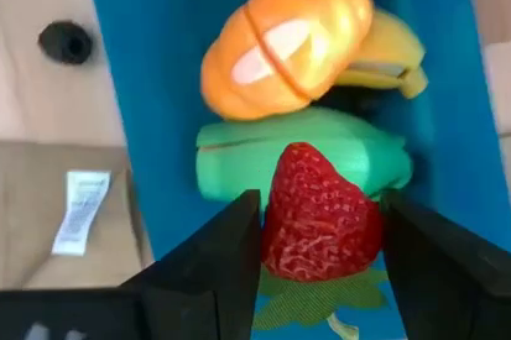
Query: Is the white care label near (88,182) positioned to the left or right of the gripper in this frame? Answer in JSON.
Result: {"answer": "left"}
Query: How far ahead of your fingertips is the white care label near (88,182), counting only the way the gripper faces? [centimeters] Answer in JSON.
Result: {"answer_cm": 10.2}
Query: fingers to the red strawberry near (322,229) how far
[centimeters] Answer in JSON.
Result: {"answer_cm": 1.6}
